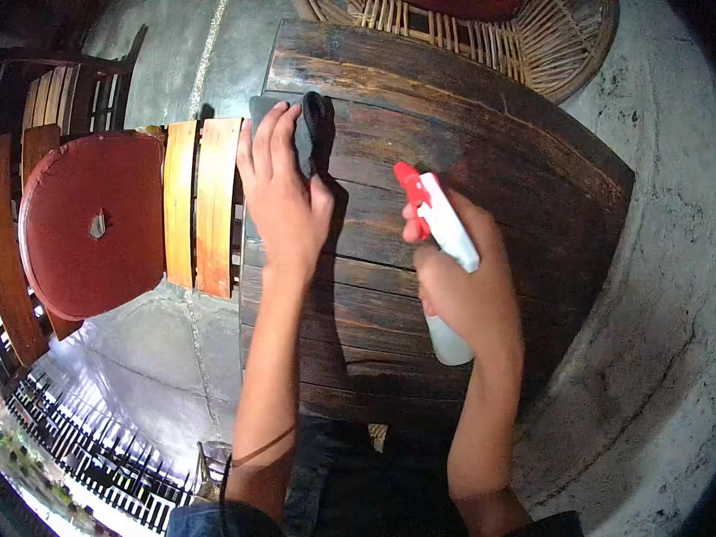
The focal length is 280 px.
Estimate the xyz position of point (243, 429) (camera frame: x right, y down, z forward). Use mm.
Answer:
(-118, 169, 233)

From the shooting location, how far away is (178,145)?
498 millimetres

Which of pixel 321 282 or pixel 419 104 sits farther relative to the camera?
pixel 321 282

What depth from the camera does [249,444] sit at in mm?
226

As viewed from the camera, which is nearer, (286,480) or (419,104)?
(419,104)

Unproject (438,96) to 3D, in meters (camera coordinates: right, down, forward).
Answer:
(0.090, -0.188, 0.249)

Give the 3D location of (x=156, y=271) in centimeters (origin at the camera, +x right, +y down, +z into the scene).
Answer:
(-52.2, 0.6, 57.4)

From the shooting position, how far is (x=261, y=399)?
245 millimetres

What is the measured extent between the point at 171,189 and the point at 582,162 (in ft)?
2.72

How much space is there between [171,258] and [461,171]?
69.4 centimetres

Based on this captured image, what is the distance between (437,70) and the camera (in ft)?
0.77

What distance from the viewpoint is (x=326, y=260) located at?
0.33 metres

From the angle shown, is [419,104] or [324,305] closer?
[419,104]

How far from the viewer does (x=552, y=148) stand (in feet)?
0.88

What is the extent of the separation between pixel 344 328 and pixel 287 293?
0.12 m

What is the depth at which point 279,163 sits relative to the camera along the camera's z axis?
0.23m

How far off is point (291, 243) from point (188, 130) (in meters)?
0.49

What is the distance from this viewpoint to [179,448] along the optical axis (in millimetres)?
1739

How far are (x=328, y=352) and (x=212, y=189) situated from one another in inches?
17.60

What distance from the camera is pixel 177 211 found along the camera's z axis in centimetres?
56.1

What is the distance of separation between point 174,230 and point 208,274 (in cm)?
15.0
